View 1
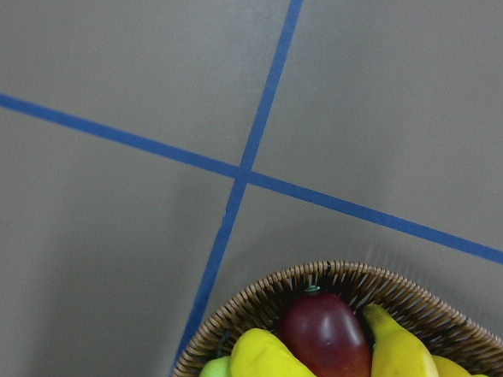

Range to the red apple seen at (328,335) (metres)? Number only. 0.246
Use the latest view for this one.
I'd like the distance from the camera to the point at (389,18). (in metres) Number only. 0.336
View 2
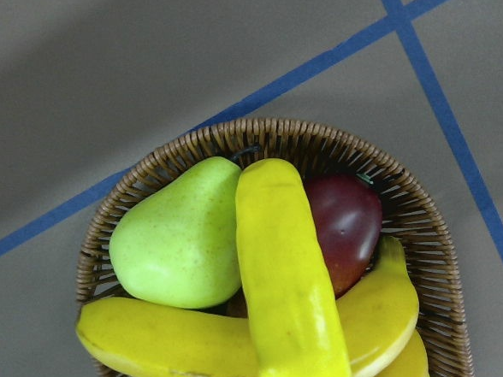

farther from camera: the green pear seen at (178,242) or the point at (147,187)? point at (147,187)
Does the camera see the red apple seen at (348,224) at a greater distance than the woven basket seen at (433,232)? No.
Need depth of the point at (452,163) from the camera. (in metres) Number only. 0.246
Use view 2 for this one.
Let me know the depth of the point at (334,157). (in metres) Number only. 0.213
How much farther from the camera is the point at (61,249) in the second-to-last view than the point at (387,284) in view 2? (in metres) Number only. 0.091
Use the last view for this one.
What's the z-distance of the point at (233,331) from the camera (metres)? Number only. 0.169
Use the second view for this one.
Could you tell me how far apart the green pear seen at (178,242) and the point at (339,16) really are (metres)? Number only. 0.155
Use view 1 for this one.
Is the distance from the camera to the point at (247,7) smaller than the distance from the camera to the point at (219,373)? No.
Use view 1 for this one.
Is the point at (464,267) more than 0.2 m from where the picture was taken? Yes.
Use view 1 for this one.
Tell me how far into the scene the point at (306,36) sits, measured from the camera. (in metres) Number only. 0.327
